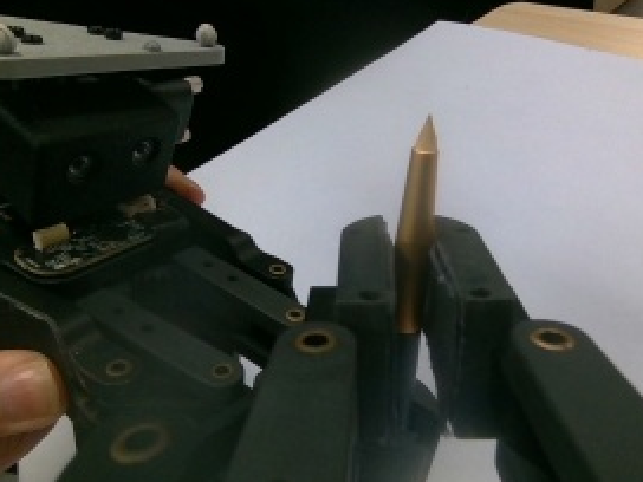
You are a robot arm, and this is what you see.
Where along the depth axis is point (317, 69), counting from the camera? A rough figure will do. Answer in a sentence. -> The distance between the lens and point (317, 69) is 93 centimeters.
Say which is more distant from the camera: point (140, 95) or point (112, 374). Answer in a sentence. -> Between point (140, 95) and point (112, 374), the greater distance from the camera belongs to point (140, 95).
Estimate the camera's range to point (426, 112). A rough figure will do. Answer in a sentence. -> The picture puts point (426, 112) at a depth of 43 centimeters.
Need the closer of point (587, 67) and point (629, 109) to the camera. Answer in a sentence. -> For point (587, 67) versus point (629, 109), closer to the camera is point (629, 109).
